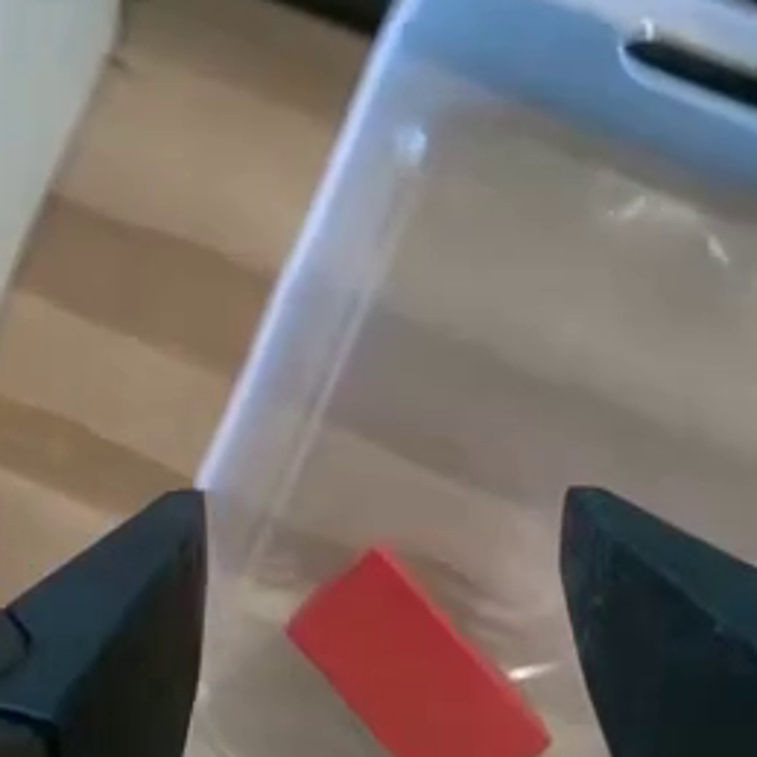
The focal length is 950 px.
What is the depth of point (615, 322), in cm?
24.4
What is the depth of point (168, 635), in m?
0.09
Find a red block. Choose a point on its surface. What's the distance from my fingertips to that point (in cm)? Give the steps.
Where the fingertips would meet: at (397, 528), depth ≈ 10.9 cm
Red block: at (451, 717), depth ≈ 22.6 cm
Forward = object depth - fingertip depth = 22.6 - 10.9 = 11.7 cm
Right of the fingertips ≈ 2.4 cm
Down from the fingertips ≈ 6.5 cm
Distance = √(forward² + right² + down²) = √(11.7² + 2.4² + 6.5²) = 13.6 cm
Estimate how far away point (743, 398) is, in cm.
24.1
